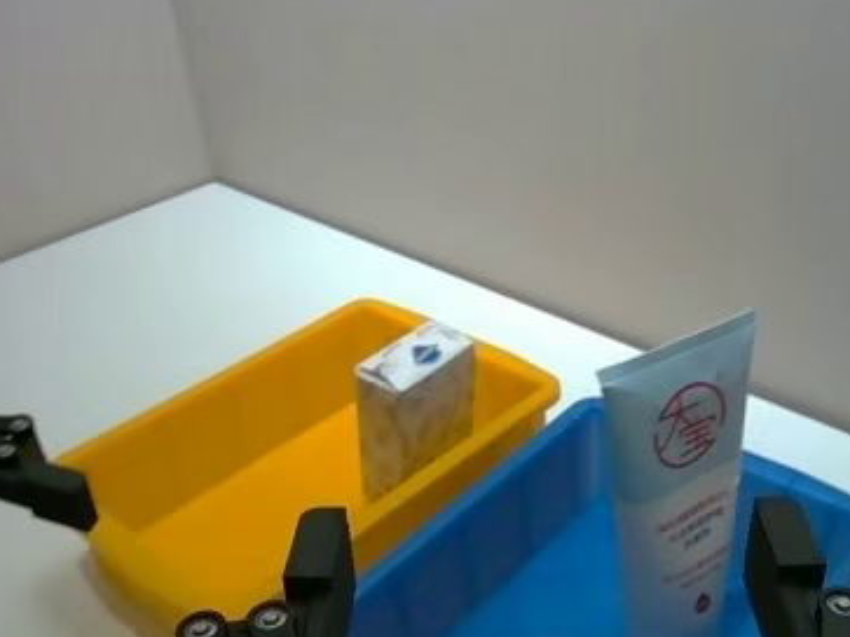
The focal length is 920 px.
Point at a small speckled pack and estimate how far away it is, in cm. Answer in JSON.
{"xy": [413, 389], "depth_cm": 47.5}
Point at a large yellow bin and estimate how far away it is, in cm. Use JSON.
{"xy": [200, 483], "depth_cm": 56.4}
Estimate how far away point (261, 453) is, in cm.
59.0
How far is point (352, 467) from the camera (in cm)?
58.7
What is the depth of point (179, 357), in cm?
72.2
